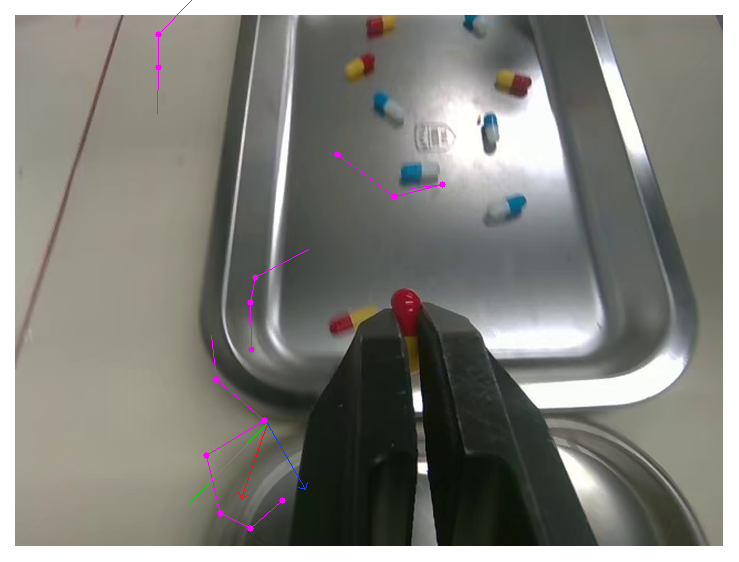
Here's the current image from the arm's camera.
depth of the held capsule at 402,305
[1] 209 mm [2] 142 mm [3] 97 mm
3
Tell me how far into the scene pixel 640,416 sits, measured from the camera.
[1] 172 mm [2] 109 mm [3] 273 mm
1
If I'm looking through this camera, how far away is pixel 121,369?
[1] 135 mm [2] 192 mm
2
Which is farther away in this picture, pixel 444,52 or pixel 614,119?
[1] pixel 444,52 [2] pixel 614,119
1
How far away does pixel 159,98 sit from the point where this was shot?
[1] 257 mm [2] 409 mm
1
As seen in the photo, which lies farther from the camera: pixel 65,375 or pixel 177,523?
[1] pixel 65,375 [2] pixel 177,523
1
